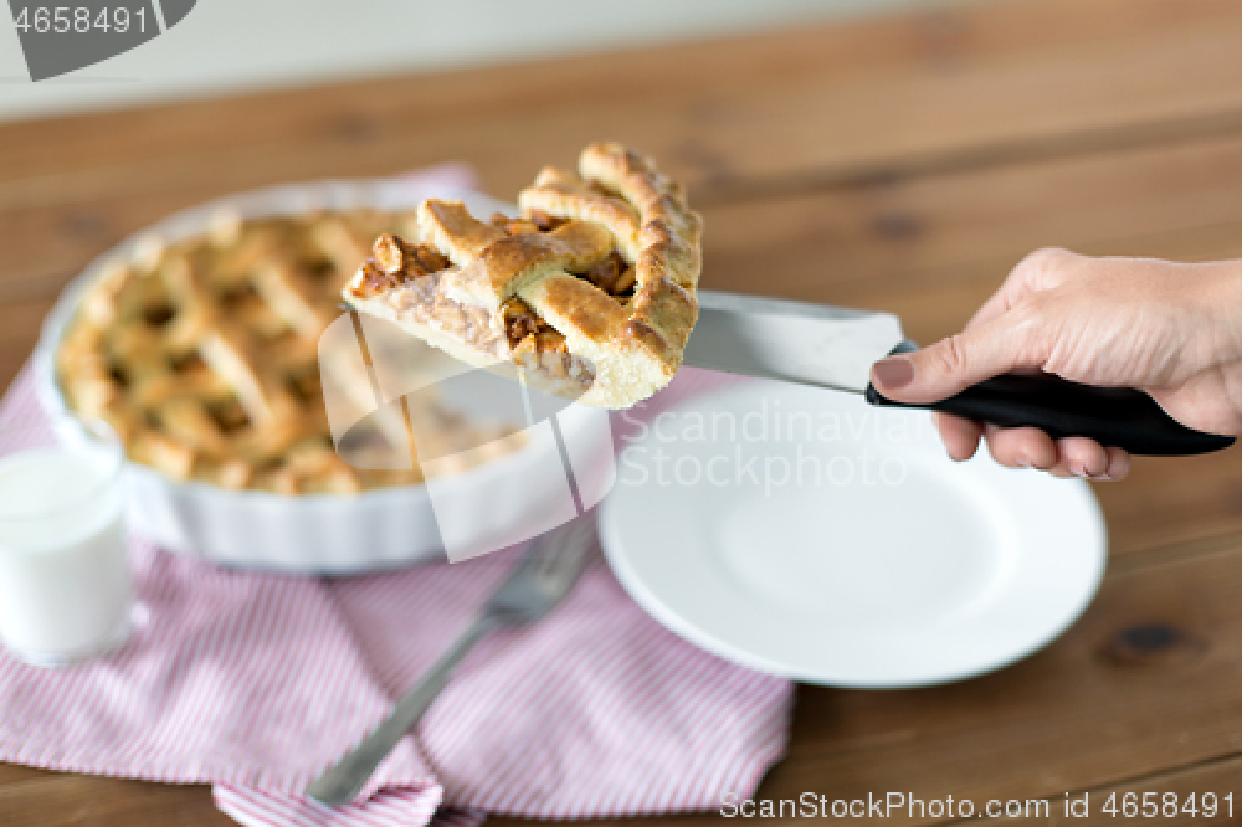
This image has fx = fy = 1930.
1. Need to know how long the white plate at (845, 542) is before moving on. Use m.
I'd guess 0.205 m.
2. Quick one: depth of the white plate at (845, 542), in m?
It's roughly 0.802 m from the lens.
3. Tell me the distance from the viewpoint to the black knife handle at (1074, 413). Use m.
It's roughly 0.684 m from the lens.
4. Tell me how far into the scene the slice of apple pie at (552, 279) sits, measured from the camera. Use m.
Roughly 0.643 m.
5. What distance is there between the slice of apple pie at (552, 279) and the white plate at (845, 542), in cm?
Roughly 22.0 cm in a straight line.
